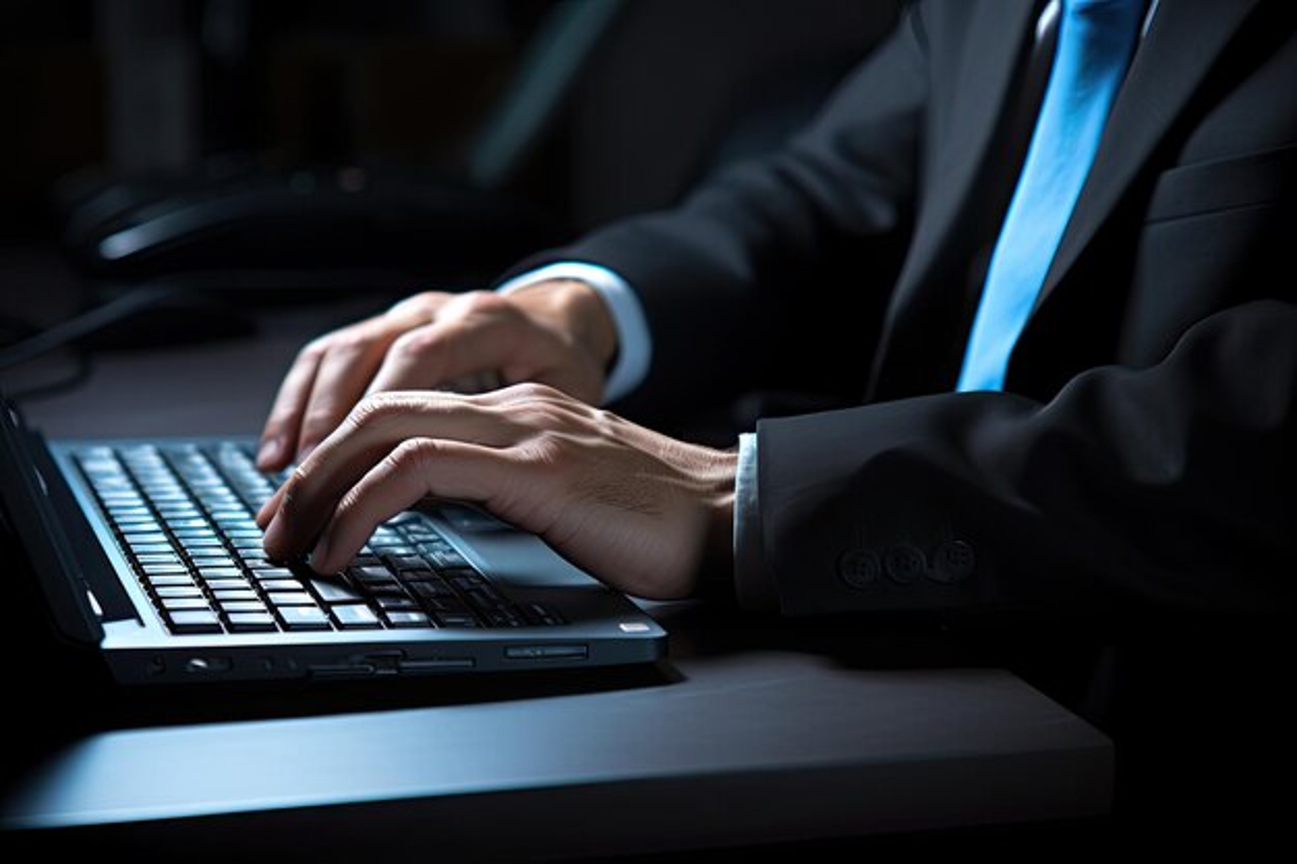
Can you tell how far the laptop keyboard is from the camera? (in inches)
From the viewpoint of this photo, the laptop keyboard is 38.3 inches away.
